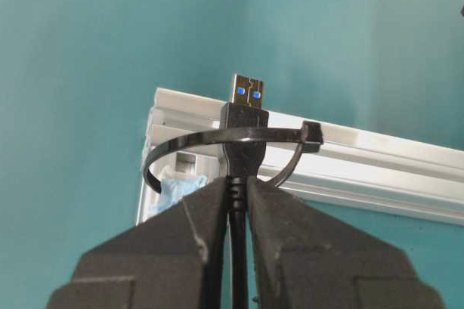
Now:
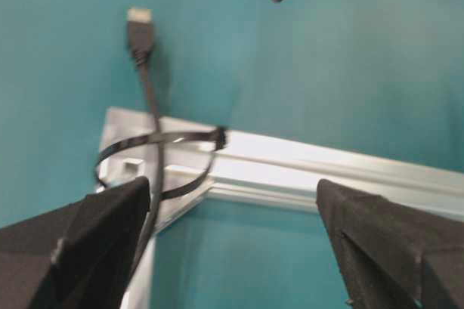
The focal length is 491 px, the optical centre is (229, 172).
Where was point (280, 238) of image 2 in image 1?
hidden
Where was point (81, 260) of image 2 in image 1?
on the gripper
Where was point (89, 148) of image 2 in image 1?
[134, 135]
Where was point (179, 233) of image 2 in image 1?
hidden
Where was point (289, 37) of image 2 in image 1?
[362, 5]
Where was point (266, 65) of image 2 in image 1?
[337, 38]
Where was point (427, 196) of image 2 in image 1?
out of view
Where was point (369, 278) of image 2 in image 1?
on the gripper
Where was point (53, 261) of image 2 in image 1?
on the gripper
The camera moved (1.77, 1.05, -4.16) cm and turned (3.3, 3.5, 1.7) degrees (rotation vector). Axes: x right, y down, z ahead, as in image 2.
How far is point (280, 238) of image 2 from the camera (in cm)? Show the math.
In image 1: hidden, so can't triangulate
Estimated depth ≈ 28.0 cm
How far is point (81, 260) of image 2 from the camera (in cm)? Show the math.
In image 1: it moves with the camera, so can't triangulate
Estimated depth ≈ 9.0 cm
